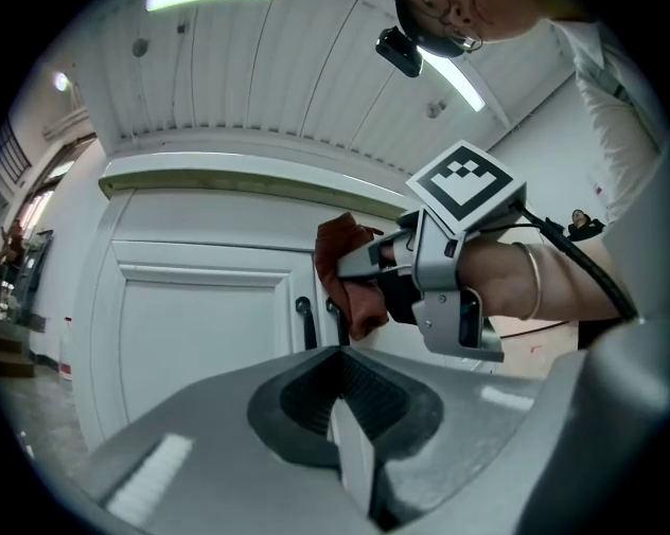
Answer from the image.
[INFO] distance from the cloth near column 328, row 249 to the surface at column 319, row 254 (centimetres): 1.2
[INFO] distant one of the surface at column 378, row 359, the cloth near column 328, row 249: cloth near column 328, row 249
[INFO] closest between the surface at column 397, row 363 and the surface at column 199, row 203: surface at column 397, row 363
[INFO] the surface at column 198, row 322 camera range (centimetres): 13.7
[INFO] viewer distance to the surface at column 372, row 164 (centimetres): 220.4
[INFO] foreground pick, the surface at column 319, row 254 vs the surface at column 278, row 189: surface at column 319, row 254
